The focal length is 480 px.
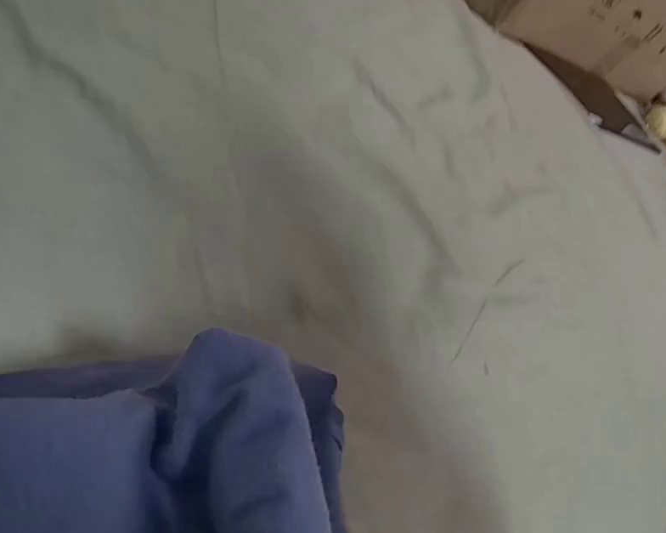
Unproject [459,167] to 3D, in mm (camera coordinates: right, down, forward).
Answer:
(93, -75, 349)

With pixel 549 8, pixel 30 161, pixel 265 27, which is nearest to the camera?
pixel 30 161

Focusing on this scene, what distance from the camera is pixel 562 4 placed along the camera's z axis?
58.6 centimetres

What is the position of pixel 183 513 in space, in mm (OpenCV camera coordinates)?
(-42, 69, 119)

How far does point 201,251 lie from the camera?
217mm

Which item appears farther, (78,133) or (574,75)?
(574,75)

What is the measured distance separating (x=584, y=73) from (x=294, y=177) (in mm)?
699

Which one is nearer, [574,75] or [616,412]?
[616,412]

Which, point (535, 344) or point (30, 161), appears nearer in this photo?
point (30, 161)

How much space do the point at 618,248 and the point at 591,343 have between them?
0.15 metres

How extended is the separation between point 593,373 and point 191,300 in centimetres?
27.2

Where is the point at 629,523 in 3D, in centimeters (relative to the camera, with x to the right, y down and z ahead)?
(20.6, 15.8, 25.4)

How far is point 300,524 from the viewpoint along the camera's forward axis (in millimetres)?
105

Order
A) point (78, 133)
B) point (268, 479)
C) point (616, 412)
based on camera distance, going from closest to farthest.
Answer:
point (268, 479) < point (78, 133) < point (616, 412)

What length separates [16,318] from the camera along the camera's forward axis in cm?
16.4

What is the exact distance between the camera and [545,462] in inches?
9.59

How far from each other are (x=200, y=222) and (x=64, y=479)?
139 millimetres

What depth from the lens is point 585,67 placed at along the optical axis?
725 millimetres

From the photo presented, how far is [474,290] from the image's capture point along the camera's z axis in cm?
28.5

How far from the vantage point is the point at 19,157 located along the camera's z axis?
203 mm

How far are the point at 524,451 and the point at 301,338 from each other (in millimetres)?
141

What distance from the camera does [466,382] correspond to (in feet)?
0.81

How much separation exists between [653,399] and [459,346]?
8.54 inches
